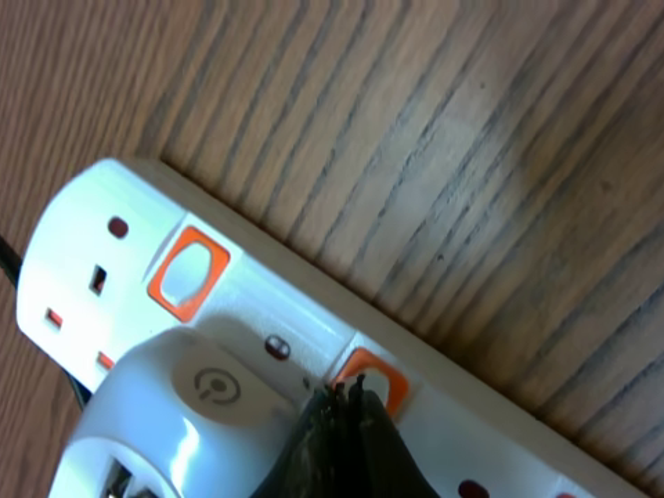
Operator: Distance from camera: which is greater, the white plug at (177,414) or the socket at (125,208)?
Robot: The socket.
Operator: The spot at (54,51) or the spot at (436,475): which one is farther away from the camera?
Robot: The spot at (54,51).
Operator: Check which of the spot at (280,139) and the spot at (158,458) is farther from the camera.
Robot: The spot at (280,139).
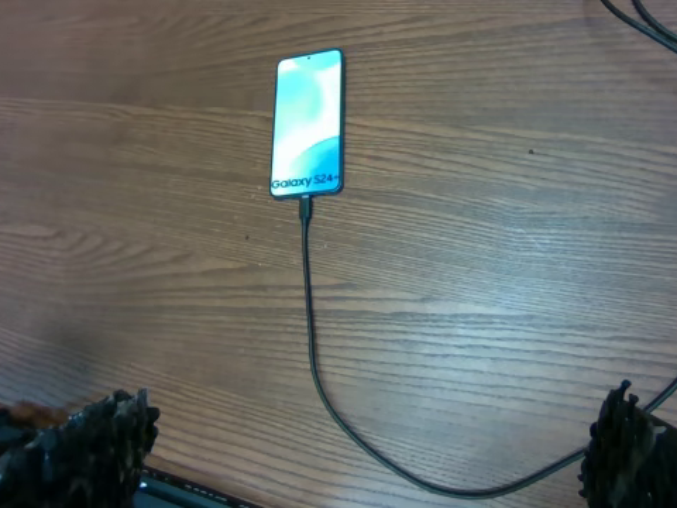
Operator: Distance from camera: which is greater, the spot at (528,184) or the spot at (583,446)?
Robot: The spot at (528,184).
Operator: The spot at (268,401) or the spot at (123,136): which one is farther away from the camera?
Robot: The spot at (123,136).
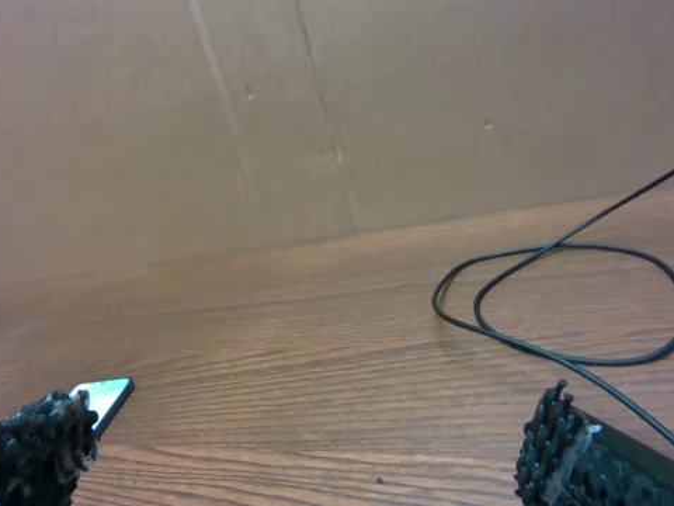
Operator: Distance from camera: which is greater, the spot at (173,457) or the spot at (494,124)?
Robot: The spot at (494,124).
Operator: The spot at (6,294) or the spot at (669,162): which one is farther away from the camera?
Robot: The spot at (6,294).
